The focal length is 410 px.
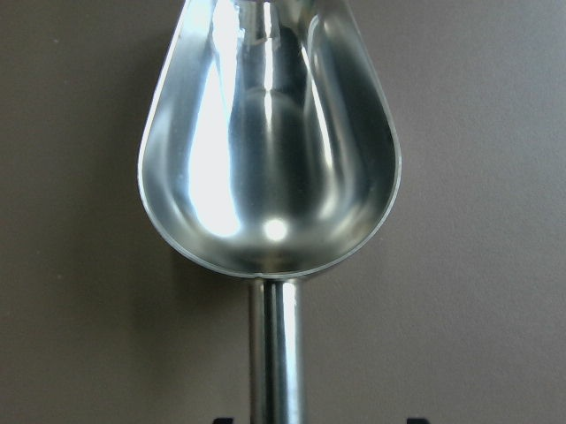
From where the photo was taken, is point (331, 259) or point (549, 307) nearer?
point (331, 259)

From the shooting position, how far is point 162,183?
159mm

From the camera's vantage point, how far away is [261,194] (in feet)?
0.589

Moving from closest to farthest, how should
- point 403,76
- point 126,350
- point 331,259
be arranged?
point 331,259 → point 126,350 → point 403,76

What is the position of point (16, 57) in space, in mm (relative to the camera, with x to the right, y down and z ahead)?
(-135, -77, 206)

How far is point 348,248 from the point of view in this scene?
0.152m

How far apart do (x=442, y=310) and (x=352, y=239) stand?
0.062 m

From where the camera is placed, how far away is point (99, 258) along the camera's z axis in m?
0.188

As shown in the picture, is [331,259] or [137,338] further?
[137,338]

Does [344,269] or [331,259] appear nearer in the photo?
[331,259]

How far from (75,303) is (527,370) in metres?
0.202

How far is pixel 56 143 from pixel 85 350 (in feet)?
0.323

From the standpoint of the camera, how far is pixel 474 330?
181 mm

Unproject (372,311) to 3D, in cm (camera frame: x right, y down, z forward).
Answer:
(4.0, 4.5, 18.3)

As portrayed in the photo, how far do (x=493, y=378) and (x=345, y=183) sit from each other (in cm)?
10.7

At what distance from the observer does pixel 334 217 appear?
171mm

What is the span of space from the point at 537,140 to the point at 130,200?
196mm

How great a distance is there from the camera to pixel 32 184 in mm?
194

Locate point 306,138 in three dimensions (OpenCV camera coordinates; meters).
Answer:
(0.010, -0.033, 0.185)

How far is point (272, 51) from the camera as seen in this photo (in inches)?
7.64

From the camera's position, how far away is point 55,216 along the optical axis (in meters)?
0.191

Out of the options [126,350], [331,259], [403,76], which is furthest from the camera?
[403,76]

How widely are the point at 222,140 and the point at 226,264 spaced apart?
6.0cm
